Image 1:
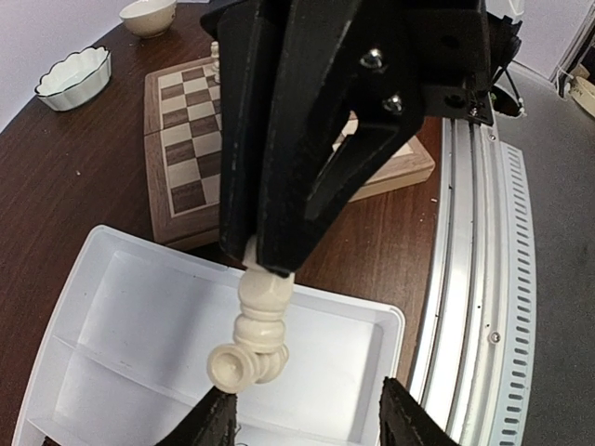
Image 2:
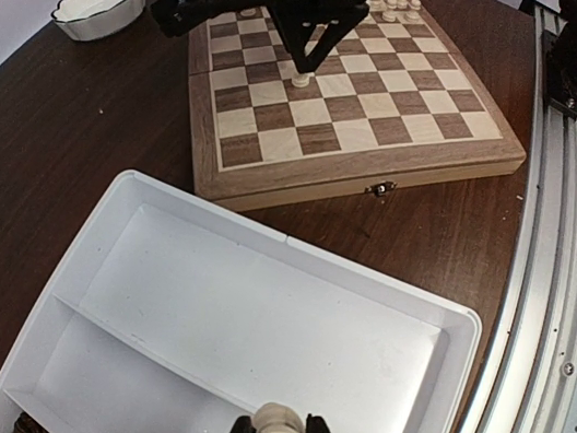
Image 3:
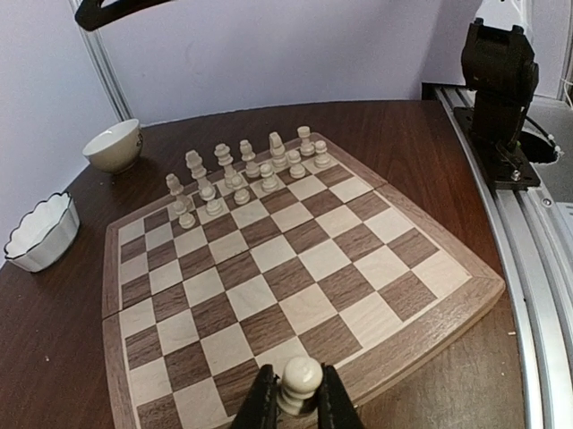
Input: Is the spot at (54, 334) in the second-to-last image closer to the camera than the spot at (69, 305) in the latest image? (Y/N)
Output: Y
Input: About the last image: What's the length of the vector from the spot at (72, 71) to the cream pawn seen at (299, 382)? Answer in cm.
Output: 77.2cm
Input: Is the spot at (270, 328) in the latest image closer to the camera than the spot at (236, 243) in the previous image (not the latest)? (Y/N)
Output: Y
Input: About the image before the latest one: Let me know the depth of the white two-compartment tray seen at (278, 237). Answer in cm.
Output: 22.6cm
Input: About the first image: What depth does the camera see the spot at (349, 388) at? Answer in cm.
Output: 22.1cm
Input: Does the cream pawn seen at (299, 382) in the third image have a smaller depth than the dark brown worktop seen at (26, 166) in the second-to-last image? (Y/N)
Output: Y
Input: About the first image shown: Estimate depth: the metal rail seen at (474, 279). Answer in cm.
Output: 27.0cm
